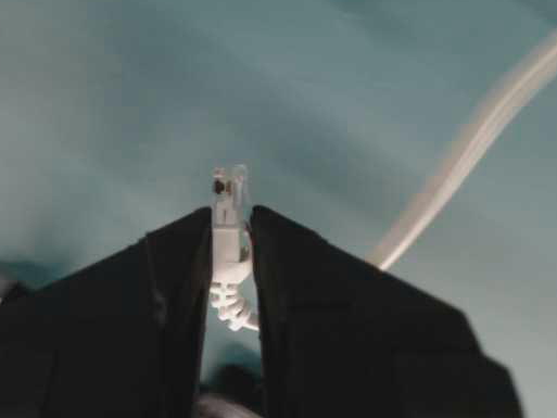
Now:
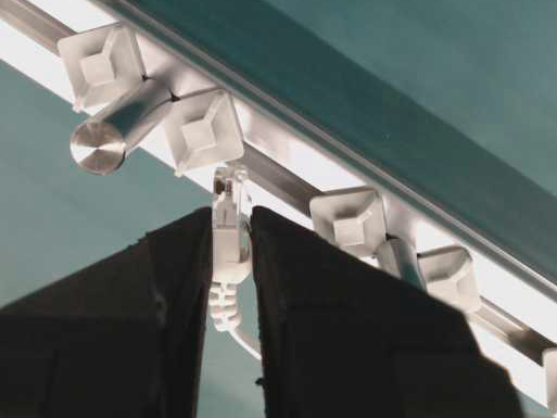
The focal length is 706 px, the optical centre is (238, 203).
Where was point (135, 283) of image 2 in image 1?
on the gripper
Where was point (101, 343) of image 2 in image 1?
on the gripper
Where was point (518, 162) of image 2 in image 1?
out of view
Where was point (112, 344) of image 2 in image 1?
on the gripper
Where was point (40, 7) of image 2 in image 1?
out of view
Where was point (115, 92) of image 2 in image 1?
out of view
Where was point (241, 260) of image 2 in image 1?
moved
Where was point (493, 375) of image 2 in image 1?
on the gripper
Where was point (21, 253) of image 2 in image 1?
out of view
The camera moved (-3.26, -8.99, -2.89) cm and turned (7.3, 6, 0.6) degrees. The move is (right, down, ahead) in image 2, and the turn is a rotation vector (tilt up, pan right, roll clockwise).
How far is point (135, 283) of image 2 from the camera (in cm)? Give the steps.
Same point in image 1: it moves with the camera, so can't triangulate
Estimated depth ≈ 9.6 cm
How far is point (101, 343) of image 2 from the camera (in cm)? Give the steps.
Same point in image 1: it moves with the camera, so can't triangulate
Estimated depth ≈ 7.8 cm
